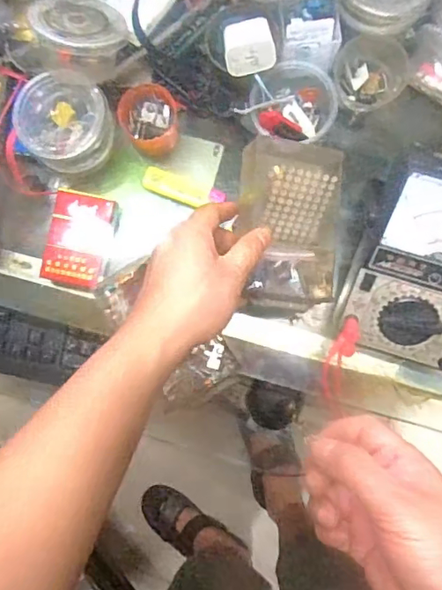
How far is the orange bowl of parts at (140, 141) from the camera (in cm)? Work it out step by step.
Edges: (147, 83), (148, 157)
Actual size ~ 7.1 cm
Apparent size = sqrt((148 - 147)**2 + (157 - 83)**2) = 74 px
Focal length ~ 530 px
Distance = focal length * actual size / apparent size = 530 * 7.1 / 74 = 50.9 cm
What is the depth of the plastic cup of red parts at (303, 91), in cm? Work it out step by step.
Edges: (248, 101), (338, 101)
Actual size ~ 8.4 cm
Apparent size = 338 - 248 = 90 px
Distance = focal length * actual size / apparent size = 530 * 8.4 / 90 = 49.5 cm
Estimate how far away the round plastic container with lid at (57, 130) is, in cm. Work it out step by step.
Edges: (11, 123), (115, 123)
Actual size ~ 9.2 cm
Apparent size = 115 - 11 = 104 px
Distance = focal length * actual size / apparent size = 530 * 9.2 / 104 = 46.9 cm
